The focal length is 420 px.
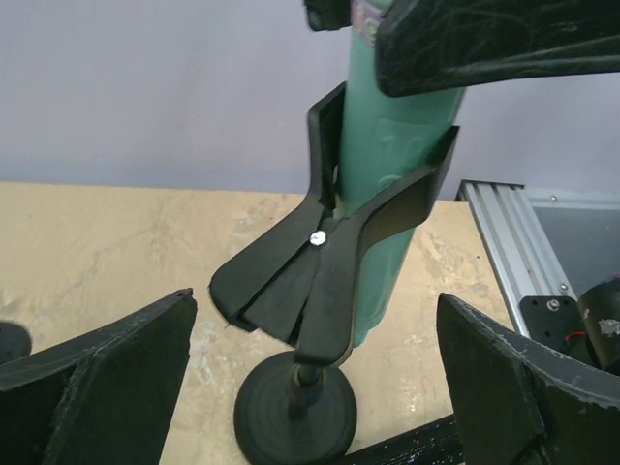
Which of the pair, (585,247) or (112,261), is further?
(585,247)

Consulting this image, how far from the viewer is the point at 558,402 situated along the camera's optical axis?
0.070 metres

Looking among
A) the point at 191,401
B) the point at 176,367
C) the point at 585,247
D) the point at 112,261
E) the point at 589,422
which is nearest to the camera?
the point at 589,422

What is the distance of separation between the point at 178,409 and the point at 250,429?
0.235 feet

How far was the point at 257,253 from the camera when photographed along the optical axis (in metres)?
0.118

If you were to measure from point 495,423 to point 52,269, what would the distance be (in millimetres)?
494

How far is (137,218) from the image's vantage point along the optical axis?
52.6 cm

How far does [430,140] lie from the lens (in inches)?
4.45

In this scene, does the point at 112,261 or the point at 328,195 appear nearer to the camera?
the point at 328,195

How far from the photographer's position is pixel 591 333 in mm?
333

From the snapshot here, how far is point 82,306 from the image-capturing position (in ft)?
1.450

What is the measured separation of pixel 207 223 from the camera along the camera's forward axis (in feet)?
1.734

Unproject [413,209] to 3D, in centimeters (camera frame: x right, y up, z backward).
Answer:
(3.1, 0.7, -12.2)

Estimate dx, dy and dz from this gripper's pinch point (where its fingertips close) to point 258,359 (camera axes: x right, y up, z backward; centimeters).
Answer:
(-5.3, -10.1, -26.7)

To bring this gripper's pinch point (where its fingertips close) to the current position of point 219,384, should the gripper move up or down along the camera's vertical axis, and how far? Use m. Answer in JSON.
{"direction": "down", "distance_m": 0.118}

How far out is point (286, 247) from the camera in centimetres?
11.6

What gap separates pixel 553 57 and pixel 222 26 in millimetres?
430

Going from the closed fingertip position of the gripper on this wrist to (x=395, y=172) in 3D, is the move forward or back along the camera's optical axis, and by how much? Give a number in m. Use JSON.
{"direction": "back", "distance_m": 0.027}

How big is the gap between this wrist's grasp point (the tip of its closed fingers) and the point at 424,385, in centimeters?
31.0

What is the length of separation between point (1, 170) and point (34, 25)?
0.216 meters

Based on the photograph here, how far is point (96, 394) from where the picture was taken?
0.093 meters

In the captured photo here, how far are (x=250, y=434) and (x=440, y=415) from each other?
0.179 meters

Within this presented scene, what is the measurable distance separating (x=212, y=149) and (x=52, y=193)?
205mm

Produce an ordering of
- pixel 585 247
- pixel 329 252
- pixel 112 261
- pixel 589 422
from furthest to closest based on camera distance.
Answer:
pixel 585 247, pixel 112 261, pixel 329 252, pixel 589 422

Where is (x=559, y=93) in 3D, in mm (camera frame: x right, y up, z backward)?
(315, 176, -501)

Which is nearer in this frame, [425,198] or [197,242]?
[425,198]

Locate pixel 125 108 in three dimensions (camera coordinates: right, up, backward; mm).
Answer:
(-220, 148, -512)
